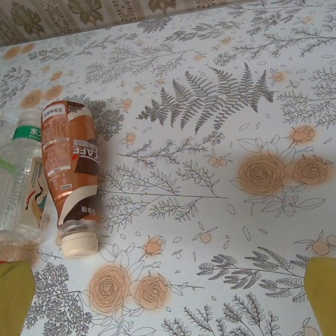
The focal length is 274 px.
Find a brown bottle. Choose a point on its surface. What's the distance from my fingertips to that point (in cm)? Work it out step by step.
Where the fingertips would meet: pixel (169, 271), depth ≈ 9.3 cm
Brown bottle: pixel (69, 164), depth ≈ 26.3 cm
Ahead = object depth - fingertip depth = 26.3 - 9.3 = 17.0 cm
Right of the fingertips ≈ -9.5 cm
Down from the fingertips ≈ -3.9 cm
Straight-line distance = √(ahead² + right² + down²) = √(17.0² + (-9.5)² + (-3.9)²) = 19.9 cm
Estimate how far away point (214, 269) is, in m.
0.224
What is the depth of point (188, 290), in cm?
22.2
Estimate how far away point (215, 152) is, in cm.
27.8
